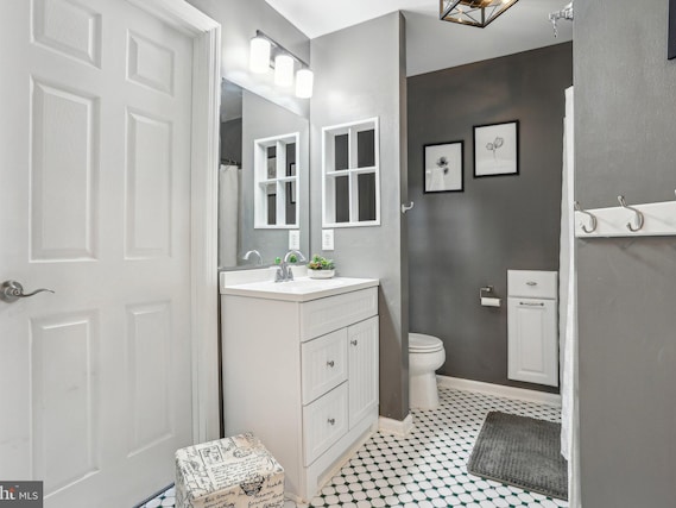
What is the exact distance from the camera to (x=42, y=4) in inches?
47.2

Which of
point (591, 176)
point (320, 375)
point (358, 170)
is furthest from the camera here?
point (358, 170)

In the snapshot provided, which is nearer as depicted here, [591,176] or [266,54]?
[591,176]

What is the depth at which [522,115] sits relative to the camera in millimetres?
2522

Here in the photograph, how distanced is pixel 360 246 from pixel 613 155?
1.44 meters

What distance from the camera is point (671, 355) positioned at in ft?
2.66

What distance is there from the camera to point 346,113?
2287 millimetres

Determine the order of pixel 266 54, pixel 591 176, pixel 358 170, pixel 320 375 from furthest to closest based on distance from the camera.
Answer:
1. pixel 358 170
2. pixel 266 54
3. pixel 320 375
4. pixel 591 176

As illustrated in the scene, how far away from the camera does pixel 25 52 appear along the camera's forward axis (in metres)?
1.16

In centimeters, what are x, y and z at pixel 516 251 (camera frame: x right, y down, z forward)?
(126, -2, 255)

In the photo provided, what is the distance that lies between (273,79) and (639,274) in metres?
1.97

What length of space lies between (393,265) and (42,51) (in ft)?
5.79

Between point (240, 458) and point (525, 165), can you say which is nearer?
point (240, 458)

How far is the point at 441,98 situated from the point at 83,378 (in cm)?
282

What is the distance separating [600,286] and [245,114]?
1751 millimetres

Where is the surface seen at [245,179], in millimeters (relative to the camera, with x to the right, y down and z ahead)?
(-497, -402, 1950)

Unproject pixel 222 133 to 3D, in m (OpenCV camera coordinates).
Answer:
(-0.57, -0.59, 1.79)

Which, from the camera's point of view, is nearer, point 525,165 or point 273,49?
point 273,49

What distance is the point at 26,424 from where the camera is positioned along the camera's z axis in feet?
3.84

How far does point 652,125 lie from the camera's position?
85 cm

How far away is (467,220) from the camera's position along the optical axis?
272 centimetres

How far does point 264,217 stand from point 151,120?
0.74 metres

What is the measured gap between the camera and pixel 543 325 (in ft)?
8.07
